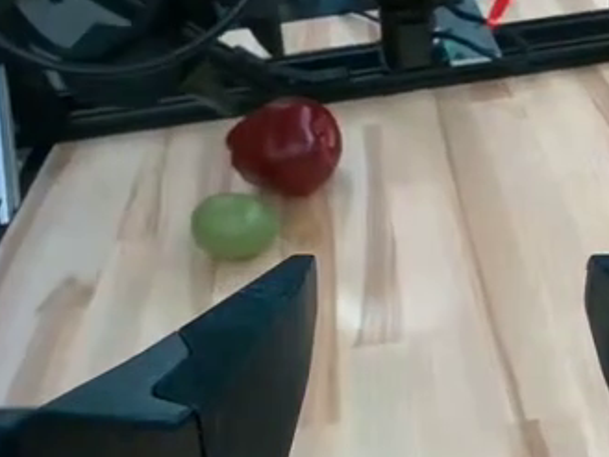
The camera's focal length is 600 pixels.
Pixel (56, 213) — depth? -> Seen from the camera, pixel (56, 213) lies at a depth of 0.548 meters.
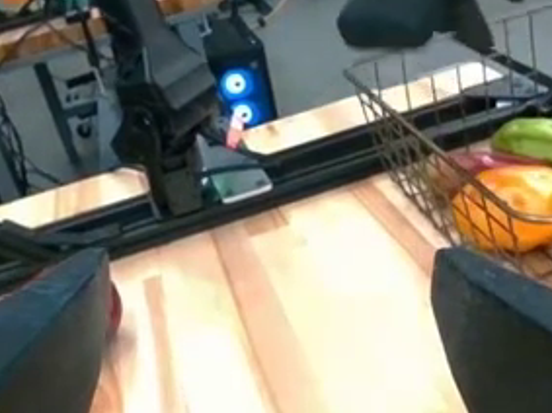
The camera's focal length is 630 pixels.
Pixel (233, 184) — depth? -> Seen from the camera, pixel (233, 184) lies at a depth of 0.617 meters.
